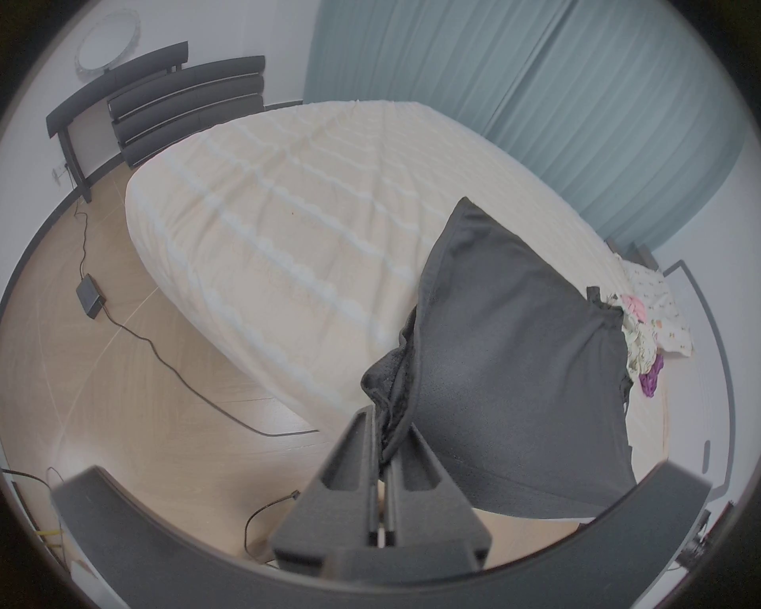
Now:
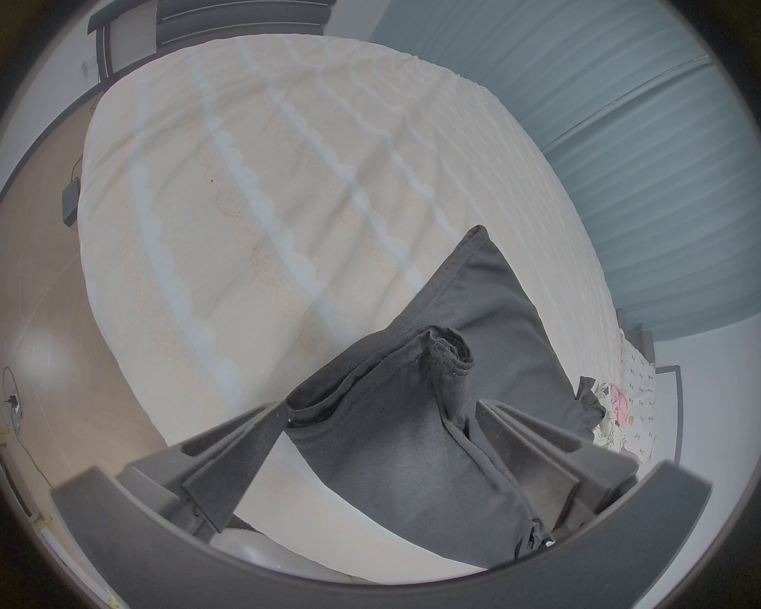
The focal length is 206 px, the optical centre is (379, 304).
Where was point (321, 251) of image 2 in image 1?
[374, 236]
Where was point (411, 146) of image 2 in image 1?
[391, 170]
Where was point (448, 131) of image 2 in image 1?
[407, 152]
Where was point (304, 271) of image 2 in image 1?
[370, 247]
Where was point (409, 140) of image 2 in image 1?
[388, 166]
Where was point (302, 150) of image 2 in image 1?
[334, 189]
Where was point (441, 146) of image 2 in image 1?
[408, 164]
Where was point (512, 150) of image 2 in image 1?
[456, 146]
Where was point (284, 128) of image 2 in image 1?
[315, 178]
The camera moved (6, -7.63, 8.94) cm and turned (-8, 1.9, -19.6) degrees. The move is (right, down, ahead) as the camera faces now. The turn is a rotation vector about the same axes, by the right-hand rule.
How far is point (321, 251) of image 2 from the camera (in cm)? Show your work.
In image 1: (374, 236)
Lens distortion: small
Without the rotation = (374, 236) rotated by (8, -1.9, 19.6) degrees = (396, 204)
Parallax in x = 396 - 321 = 75 px
Pixels from centre = 396 - 379 = 17 px
Depth = (focal length * move right - pixels from centre * move ahead) / parallax = (206 * 6 - 17 * 8.94) / 75 = (1236 - 151.98) / 75 = 1084.02 / 75 = 14.5 cm
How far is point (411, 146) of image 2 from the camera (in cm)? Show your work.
In image 1: (391, 170)
Lens distortion: too large to triangulate
Estimated depth: about 21.3 cm
